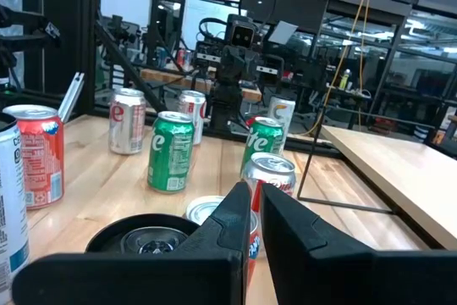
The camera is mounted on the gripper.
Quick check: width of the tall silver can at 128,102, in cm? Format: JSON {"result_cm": 6.3}
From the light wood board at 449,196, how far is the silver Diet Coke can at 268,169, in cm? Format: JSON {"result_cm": 18.1}
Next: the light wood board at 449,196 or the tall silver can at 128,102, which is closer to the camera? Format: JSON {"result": "light wood board"}
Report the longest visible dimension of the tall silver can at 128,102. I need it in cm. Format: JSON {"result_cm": 12.6}
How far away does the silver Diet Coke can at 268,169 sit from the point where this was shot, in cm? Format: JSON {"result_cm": 30.1}
